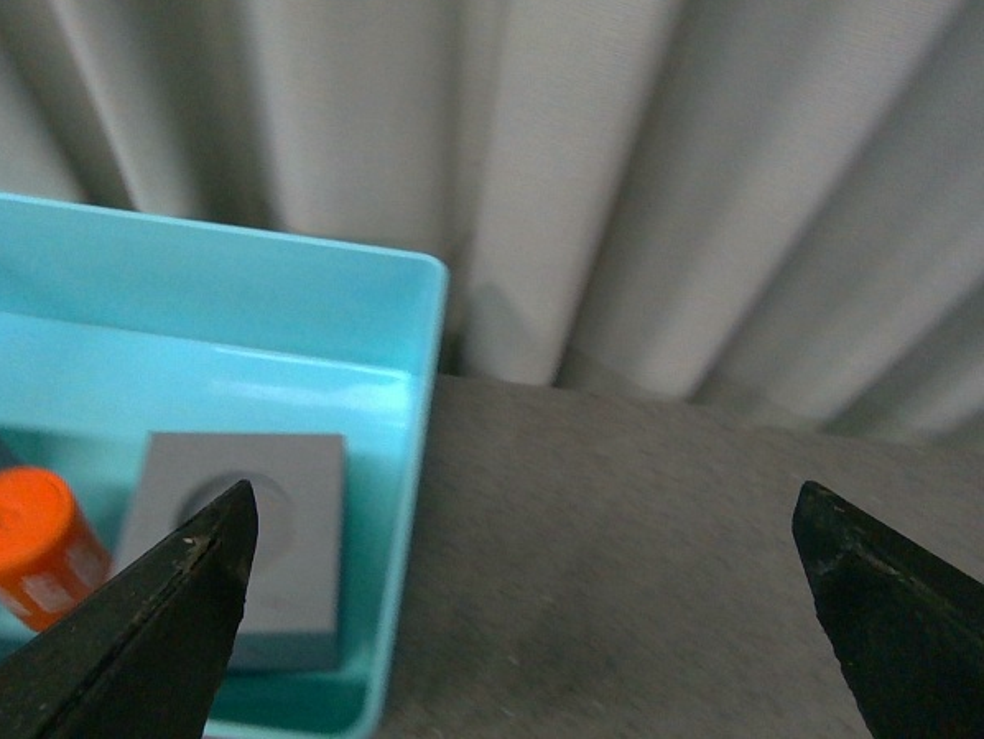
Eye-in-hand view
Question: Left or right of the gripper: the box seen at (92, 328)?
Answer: Left.

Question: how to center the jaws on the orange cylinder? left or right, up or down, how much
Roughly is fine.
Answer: Left by 0.19 m, down by 0.13 m.

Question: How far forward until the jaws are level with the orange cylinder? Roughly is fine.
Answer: Approx. 0.12 m.

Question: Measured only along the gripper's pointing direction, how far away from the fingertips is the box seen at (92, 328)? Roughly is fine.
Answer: Approx. 0.30 m.

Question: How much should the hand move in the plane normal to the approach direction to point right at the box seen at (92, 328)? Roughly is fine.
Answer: Left by 0.25 m, down by 0.13 m.

